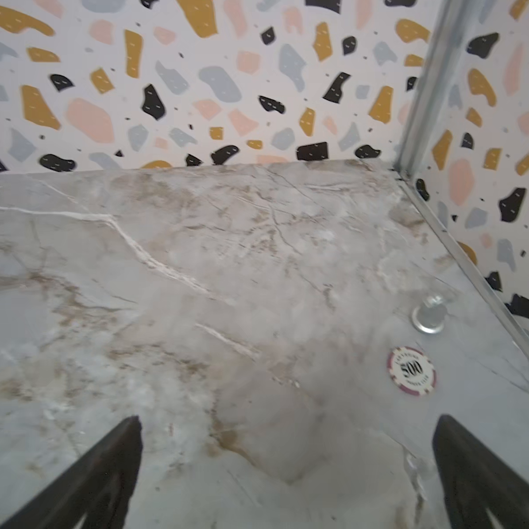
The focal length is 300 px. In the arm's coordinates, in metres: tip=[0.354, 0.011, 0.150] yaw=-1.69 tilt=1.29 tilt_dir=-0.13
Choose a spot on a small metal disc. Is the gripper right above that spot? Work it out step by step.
Small metal disc: pixel (429, 315)
Going straight down, the gripper lands at: (281, 516)
Offset right in the image ≈ 0.128 m
Offset up in the image ≈ 0.128 m
Image right, in the arm's axes = (cos(yaw), sin(yaw)) = (cos(-1.69), sin(-1.69)) = (-0.119, -0.993)
Image up, in the arm's axes = (-sin(yaw), cos(yaw)) = (0.993, -0.119)
Move = offset right * image right + offset up * image up = 0.128 * (-0.119, -0.993) + 0.128 * (0.993, -0.119) = (0.112, -0.142) m
New position = tip + move = (0.354, 0.011) + (0.112, -0.142) = (0.466, -0.131) m
Distance to move = sqrt(0.112^2 + (-0.142)^2) = 0.181 m
Lined up (within 0.02 m)? 0.181 >= 0.02, so no
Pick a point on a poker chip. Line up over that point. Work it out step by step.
Poker chip: pixel (412, 370)
Going straight down, the gripper lands at: (281, 516)
Offset right in the image ≈ 0.110 m
Offset up in the image ≈ 0.092 m
Image right, in the arm's axes = (cos(yaw), sin(yaw)) = (cos(-1.69), sin(-1.69)) = (-0.119, -0.993)
Image up, in the arm's axes = (-sin(yaw), cos(yaw)) = (0.993, -0.119)
Move = offset right * image right + offset up * image up = 0.110 * (-0.119, -0.993) + 0.092 * (0.993, -0.119) = (0.078, -0.120) m
New position = tip + move = (0.354, 0.011) + (0.078, -0.120) = (0.432, -0.109) m
Distance to move = sqrt(0.078^2 + (-0.120)^2) = 0.143 m
Already lined up (within 0.02 m)? 0.143 >= 0.02, so no
